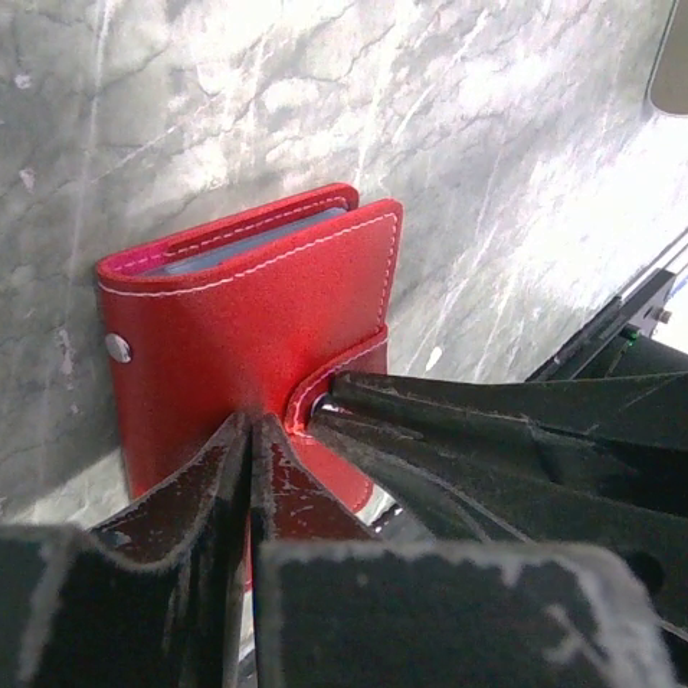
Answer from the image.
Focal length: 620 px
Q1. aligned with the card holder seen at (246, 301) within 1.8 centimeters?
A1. no

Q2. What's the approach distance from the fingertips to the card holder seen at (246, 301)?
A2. Around 0.8 centimeters to go.

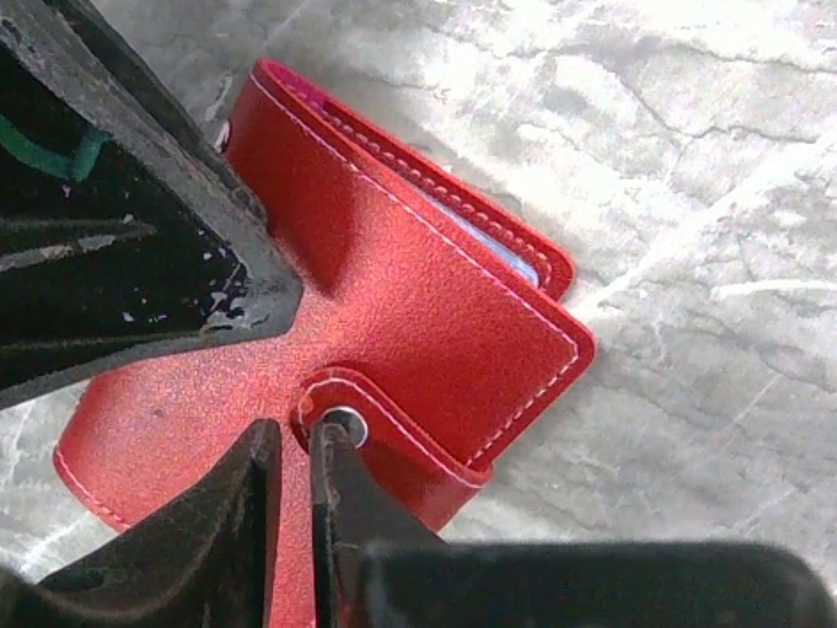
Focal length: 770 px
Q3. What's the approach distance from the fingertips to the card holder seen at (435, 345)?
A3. Around 0.9 centimeters to go.

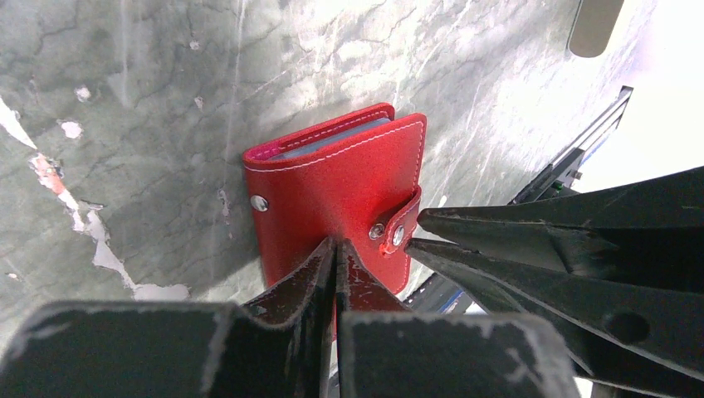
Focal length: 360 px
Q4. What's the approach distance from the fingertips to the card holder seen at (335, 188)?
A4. Around 0.7 centimeters to go.

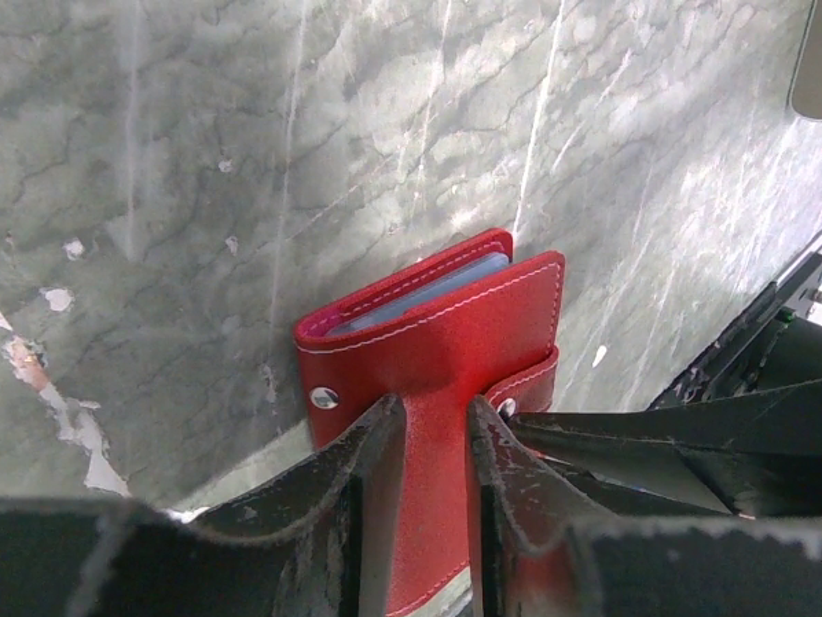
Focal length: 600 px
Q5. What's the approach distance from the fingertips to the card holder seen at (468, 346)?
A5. Around 1.6 centimeters to go.

